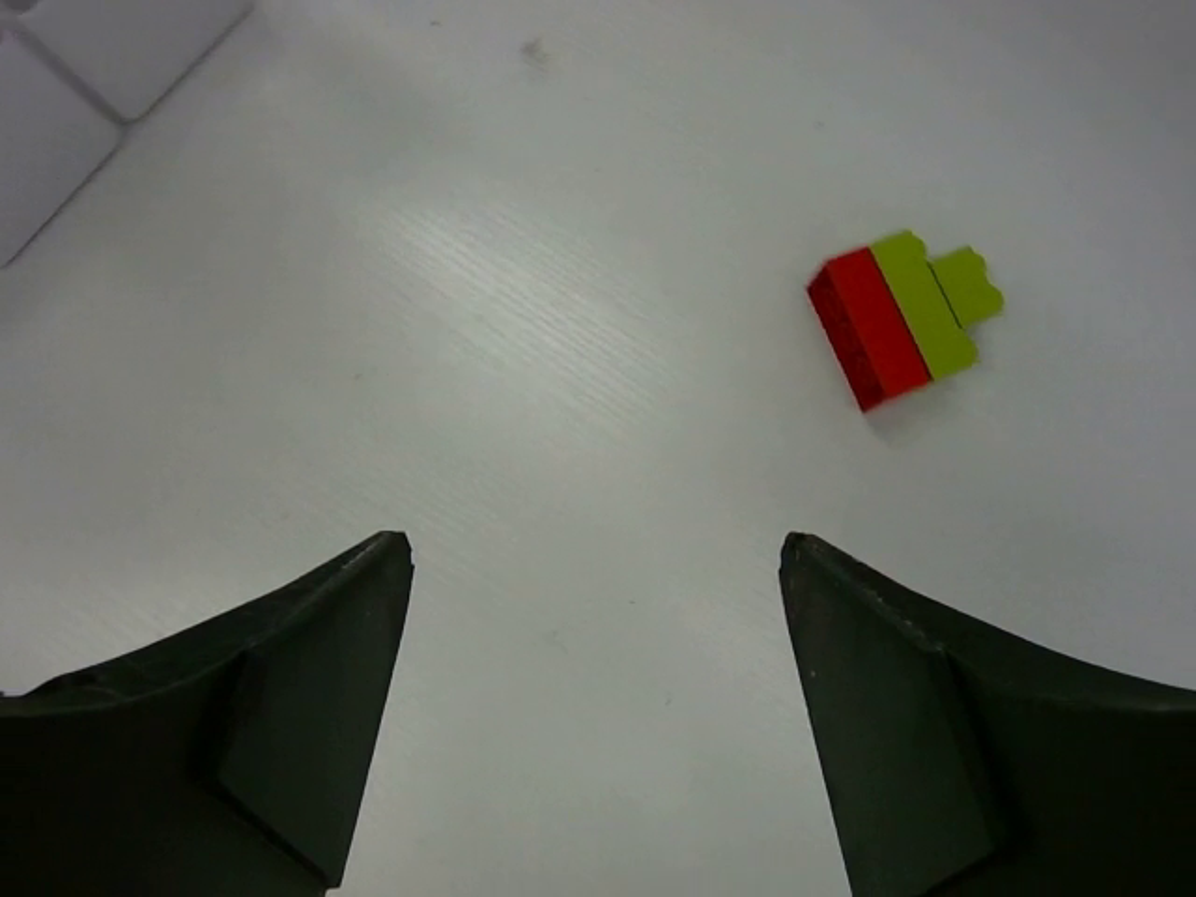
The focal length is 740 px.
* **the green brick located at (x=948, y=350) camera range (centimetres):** 29.3
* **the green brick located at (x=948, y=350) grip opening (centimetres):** 1.9
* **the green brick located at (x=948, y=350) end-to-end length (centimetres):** 6.1
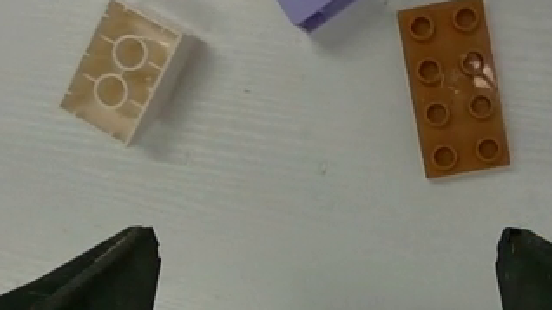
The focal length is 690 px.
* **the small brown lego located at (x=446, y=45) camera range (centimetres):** 24.7
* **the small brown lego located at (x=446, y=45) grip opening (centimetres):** 3.1
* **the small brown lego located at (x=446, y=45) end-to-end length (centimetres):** 6.2
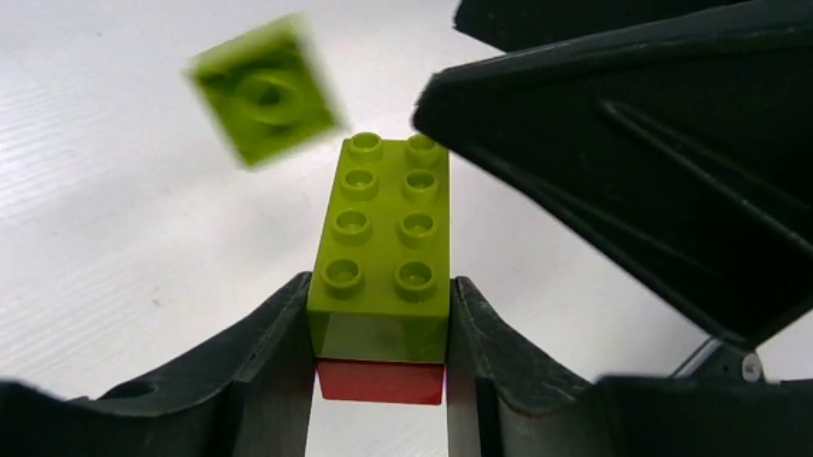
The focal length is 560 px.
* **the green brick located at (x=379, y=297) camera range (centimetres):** 12.3
